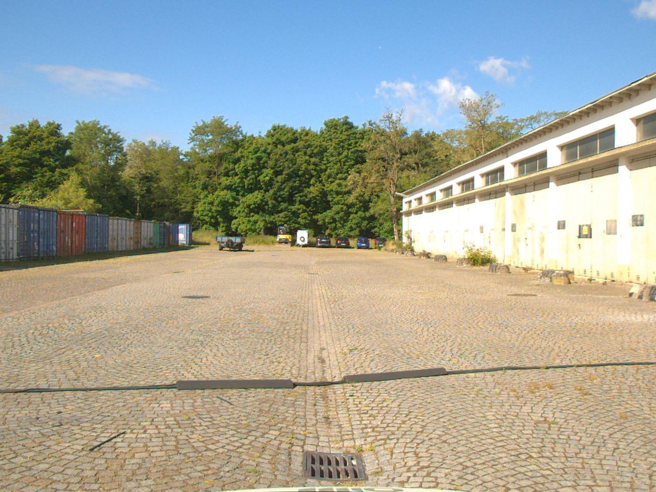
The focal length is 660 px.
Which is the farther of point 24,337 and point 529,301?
point 529,301

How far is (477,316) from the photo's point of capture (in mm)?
12473

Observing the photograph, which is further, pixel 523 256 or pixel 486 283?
pixel 523 256

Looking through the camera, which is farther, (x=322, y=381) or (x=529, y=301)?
(x=529, y=301)

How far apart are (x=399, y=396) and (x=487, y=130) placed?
70548mm

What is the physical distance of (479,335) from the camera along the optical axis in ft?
33.2

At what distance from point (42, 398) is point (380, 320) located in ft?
23.1

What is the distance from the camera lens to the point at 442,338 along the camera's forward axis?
32.6 feet

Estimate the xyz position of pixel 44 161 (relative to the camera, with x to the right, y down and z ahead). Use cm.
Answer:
(-3298, -938, 7636)

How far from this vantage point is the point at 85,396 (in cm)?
626

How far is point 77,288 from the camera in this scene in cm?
1901

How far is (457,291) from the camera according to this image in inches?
695

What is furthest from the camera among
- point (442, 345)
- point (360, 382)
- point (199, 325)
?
point (199, 325)

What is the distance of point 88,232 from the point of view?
1659 inches

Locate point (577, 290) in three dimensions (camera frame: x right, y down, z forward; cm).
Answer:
(647, 111, 1732)

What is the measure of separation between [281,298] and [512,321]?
6.72 m

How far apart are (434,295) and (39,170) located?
2749 inches

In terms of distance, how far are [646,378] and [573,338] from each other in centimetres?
264

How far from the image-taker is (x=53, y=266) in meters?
30.0

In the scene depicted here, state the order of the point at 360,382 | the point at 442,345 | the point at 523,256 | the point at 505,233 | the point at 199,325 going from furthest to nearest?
the point at 505,233
the point at 523,256
the point at 199,325
the point at 442,345
the point at 360,382

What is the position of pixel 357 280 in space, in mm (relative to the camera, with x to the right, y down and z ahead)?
(1038, 1143, 23201)

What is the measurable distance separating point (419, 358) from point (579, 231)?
1801 centimetres

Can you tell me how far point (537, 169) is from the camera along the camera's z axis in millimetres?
28876
